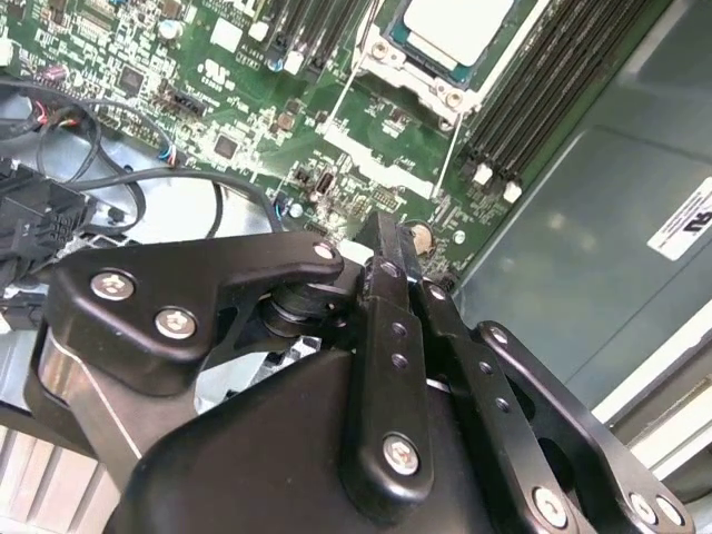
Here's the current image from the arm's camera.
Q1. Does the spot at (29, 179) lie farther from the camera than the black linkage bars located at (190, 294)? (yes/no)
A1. Yes.

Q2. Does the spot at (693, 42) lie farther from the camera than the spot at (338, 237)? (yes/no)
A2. No.

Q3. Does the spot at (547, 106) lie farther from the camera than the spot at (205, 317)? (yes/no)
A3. Yes.

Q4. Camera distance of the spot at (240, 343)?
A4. 10.2cm.

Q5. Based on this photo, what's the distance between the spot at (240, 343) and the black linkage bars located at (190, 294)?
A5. 2.8cm.

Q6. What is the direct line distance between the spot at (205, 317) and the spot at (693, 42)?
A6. 24.3cm.

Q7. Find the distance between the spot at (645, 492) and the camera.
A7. 8.5cm.

